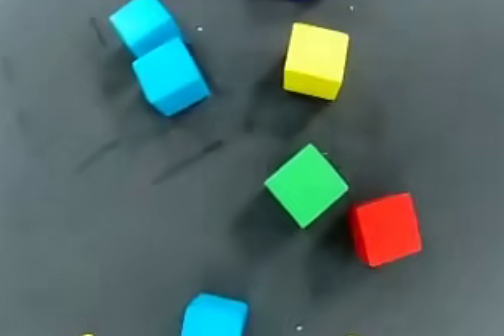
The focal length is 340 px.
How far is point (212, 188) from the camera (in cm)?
19.6
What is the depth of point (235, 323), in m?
0.166
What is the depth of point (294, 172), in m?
0.159
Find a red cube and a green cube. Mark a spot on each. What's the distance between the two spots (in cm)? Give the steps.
Red cube: at (386, 227), depth ≈ 15.1 cm
Green cube: at (307, 185), depth ≈ 15.8 cm
Offset in the image plane ≈ 4.4 cm
Depth offset = 15.8 - 15.1 = 0.7 cm
Distance = √(offset in the image plane² + depth offset²) = √(4.4² + 0.7²) = 4.5 cm
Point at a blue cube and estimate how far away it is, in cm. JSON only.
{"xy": [214, 319], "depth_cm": 16.8}
